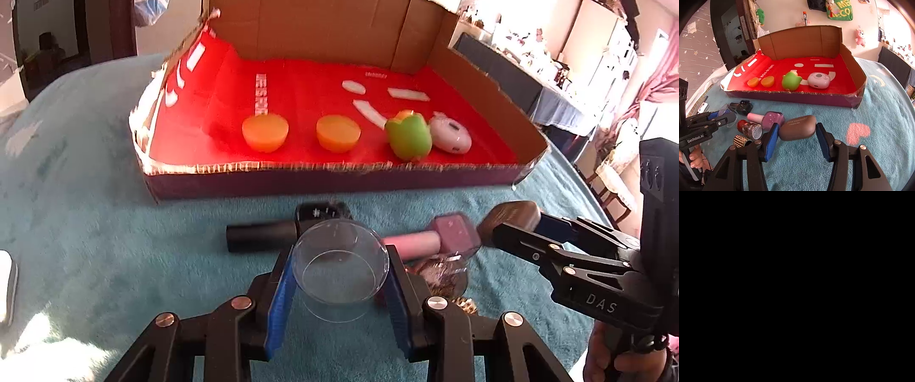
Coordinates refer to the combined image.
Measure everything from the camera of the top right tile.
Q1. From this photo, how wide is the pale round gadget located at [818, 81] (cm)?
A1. About 5.1 centimeters across.

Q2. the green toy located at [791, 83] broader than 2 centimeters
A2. Yes.

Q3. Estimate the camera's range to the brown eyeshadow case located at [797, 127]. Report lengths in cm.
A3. I'd say 10.5 centimeters.

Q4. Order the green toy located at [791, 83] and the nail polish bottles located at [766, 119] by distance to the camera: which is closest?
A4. Pretty sure it's the nail polish bottles.

